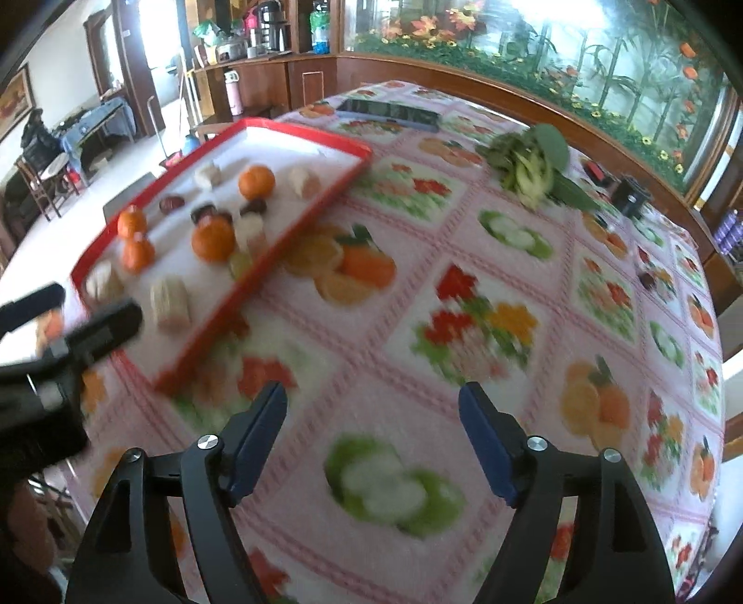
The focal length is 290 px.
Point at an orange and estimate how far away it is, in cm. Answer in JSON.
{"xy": [365, 263], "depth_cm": 22.0}
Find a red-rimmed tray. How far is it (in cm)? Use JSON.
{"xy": [279, 141], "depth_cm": 30.3}
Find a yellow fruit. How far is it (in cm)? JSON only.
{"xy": [579, 401], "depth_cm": 16.5}
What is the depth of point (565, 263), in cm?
23.4
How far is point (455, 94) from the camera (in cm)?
89.6
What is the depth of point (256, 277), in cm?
18.7
